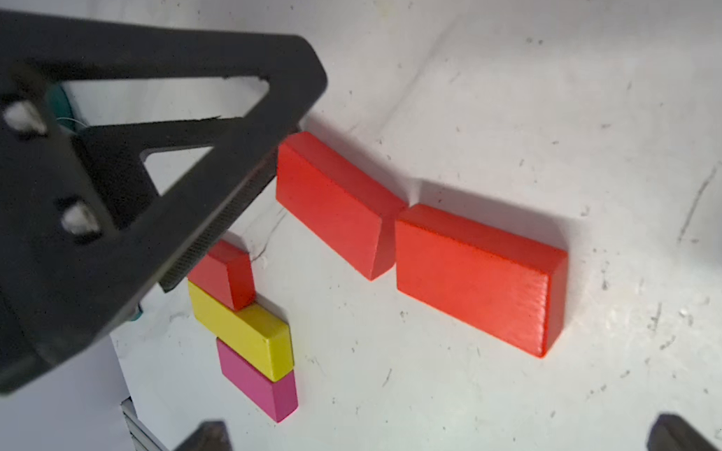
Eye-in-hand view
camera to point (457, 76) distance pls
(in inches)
Point (457, 76) sits 5.6 inches from the camera.

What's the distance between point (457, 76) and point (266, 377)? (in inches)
The Euclidean distance from point (457, 76) to point (266, 377) measures 8.3 inches.

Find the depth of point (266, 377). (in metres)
Point (266, 377) is at a depth of 0.291 metres.

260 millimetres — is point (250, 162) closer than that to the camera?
yes

